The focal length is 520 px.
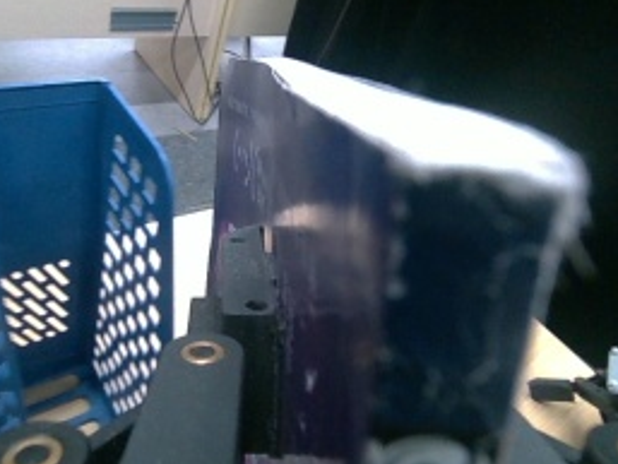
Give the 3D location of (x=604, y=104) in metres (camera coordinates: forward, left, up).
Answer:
(1.300, -0.663, 0.290)

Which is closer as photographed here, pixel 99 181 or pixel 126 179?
pixel 126 179

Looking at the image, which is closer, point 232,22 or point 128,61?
point 232,22

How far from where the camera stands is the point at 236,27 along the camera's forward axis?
1759 mm

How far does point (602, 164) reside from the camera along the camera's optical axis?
1321 millimetres

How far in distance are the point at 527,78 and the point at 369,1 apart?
19.19 inches

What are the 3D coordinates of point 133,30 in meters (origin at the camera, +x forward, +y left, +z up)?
(1.515, 0.530, 0.611)

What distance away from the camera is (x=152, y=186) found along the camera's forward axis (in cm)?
26.9

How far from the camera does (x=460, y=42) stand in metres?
1.579

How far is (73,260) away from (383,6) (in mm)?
1484

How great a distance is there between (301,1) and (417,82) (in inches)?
17.51

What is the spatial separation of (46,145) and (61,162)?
0.049 feet

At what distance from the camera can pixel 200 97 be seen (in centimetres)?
186.3

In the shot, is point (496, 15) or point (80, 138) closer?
point (80, 138)

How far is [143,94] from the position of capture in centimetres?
191.0

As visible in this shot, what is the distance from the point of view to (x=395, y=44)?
170.3cm

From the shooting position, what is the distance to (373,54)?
170.3 cm
